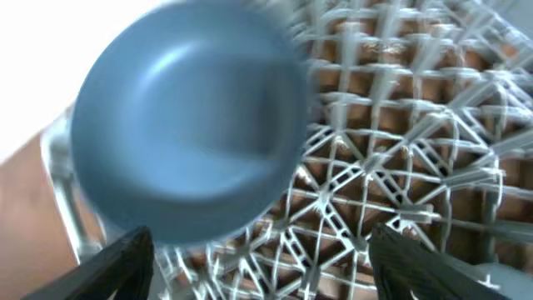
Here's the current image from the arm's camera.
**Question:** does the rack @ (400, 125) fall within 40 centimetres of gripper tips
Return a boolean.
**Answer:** True

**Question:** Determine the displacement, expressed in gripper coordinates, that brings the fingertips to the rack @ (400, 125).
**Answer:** Right by 14.4 centimetres, then down by 2.6 centimetres, then forward by 20.2 centimetres

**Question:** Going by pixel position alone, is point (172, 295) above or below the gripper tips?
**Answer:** Below

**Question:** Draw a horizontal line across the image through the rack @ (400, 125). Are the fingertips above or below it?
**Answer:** Below

